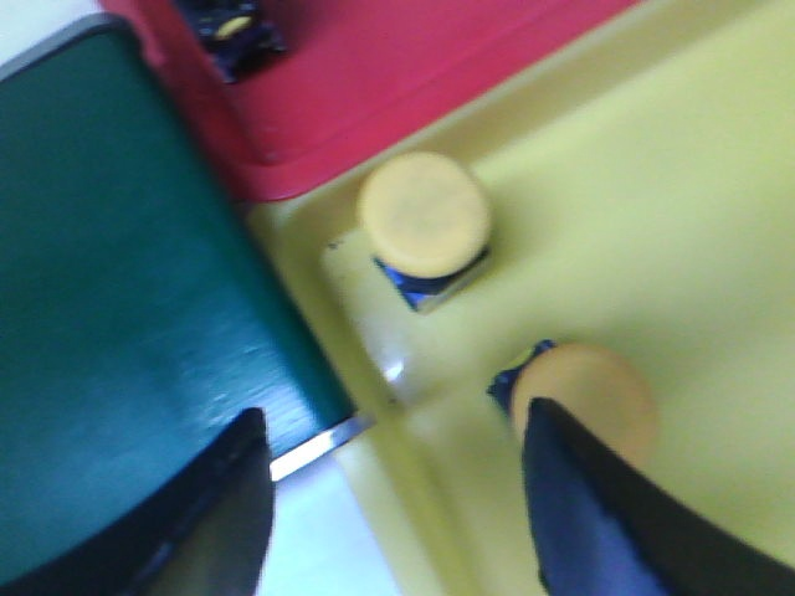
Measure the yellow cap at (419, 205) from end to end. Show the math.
Physical size: about 3.8 cm
Edges: (396, 158), (453, 272)
Size in pixels = sqrt((453 - 396)^2 + (272 - 158)^2) = 127 px
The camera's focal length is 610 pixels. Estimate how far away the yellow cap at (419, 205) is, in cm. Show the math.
Distance from the camera = focal length * physical size / size in pixels = 610 * 3.8 / 127 = 18.3 cm
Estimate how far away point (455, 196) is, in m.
0.179
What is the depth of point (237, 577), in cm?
8.9
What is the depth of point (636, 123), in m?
0.254
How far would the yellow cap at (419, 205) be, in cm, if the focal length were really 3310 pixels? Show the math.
Distance from the camera = focal length * physical size / size in pixels = 3310 * 3.8 / 127 = 99.0 cm
